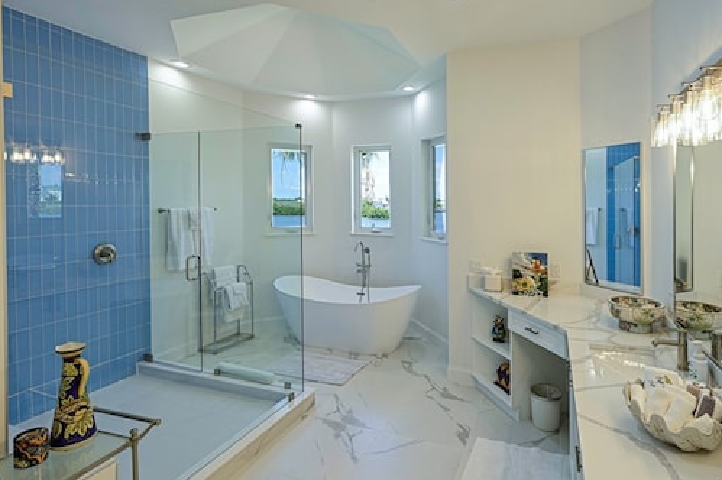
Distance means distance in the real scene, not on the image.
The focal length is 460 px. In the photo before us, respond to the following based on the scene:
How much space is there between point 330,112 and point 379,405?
360 cm

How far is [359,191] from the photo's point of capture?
5.64 meters

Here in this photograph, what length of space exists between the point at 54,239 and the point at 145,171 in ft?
3.17

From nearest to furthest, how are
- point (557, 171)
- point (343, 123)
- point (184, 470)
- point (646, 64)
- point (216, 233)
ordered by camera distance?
1. point (184, 470)
2. point (646, 64)
3. point (557, 171)
4. point (216, 233)
5. point (343, 123)

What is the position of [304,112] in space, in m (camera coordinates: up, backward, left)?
(1.51, -5.50, 0.67)

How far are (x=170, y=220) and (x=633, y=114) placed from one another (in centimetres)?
365

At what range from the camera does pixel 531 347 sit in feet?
10.3

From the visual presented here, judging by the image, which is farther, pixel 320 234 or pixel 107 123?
pixel 320 234

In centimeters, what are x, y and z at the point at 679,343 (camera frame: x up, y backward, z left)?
(-43, -184, -131)

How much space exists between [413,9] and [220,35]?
1903 millimetres

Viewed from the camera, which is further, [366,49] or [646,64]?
[366,49]

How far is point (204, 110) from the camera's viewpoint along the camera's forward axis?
14.8ft

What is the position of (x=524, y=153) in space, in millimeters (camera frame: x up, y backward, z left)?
(653, -3506, -1248)

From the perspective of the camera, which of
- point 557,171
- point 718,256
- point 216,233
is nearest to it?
point 718,256

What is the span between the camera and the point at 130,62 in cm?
383

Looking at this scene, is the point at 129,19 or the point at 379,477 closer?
the point at 379,477

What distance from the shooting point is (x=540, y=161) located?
3.46 metres

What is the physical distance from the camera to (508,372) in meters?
3.35

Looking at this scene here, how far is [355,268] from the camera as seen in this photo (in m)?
5.53

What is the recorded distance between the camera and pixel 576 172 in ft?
11.1

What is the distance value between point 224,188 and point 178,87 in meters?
0.99

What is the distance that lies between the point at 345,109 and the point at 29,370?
4.06 m

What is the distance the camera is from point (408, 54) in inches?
150
